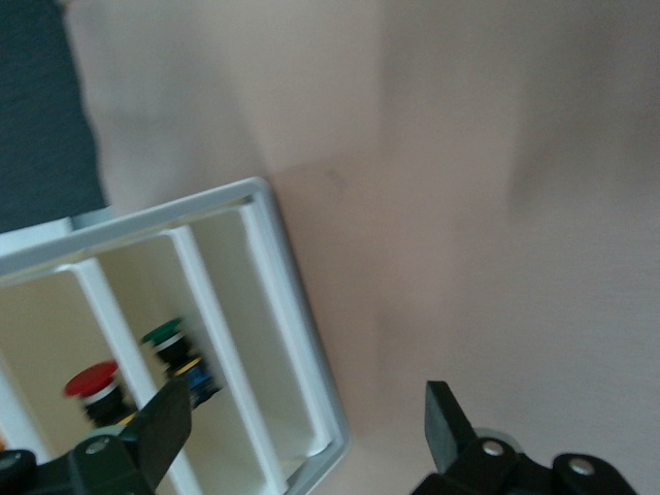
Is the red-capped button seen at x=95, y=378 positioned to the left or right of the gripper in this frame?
From what I can see, left.

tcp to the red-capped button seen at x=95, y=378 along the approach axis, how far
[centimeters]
It's 13.1 centimeters.

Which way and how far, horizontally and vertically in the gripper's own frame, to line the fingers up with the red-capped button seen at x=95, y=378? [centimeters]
Go 16.9 centimeters left and 4.5 centimeters down.

